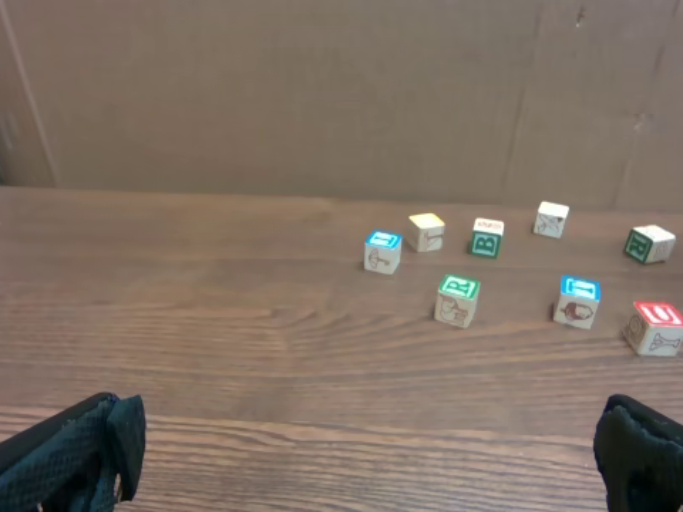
### How much farther from the viewer is pixel column 208, row 151 than pixel column 478, row 423 (cm)? Spell it out.
thirty-five centimetres

### Say whether pixel column 645, row 26 is located less than 30 centimetres from the camera that shot this. Answer yes or no.
no

### Let me know the depth of pixel column 131, row 80. (Unit: cm) Spell it out.
sixty-one centimetres

